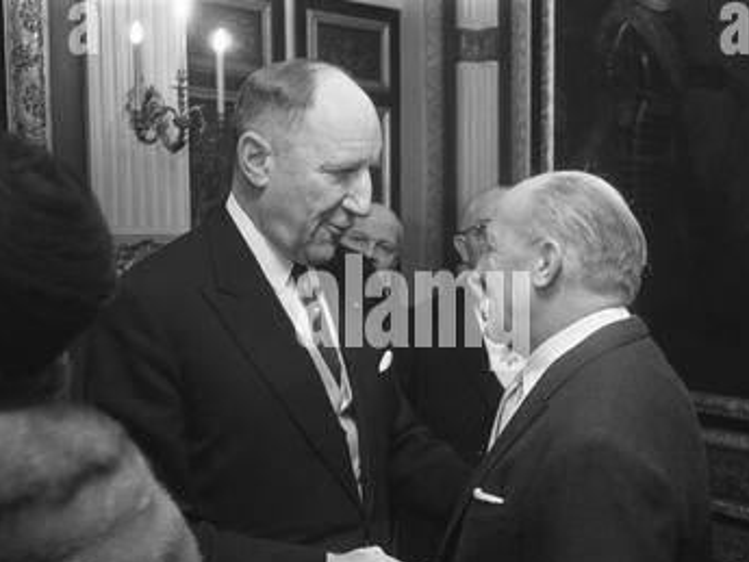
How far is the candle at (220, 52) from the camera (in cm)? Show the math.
Opposite edges: (221, 26), (221, 121)
Real span ≈ 32.6 cm
Apparent span = 121 − 26 = 95 px
Focal length ≈ 1000 px
Depth = focal length × real span / apparent span = 1000 × 32.6 / 95 = 343.2 cm
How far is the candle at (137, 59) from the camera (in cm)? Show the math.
Opposite edges: (137, 20), (136, 110)
Real span ≈ 38.4 cm
Apparent span = √((137 − 136)² + (110 − 20)²) = 90 px
Depth = focal length × real span / apparent span = 1000 × 38.4 / 90 = 426.7 cm
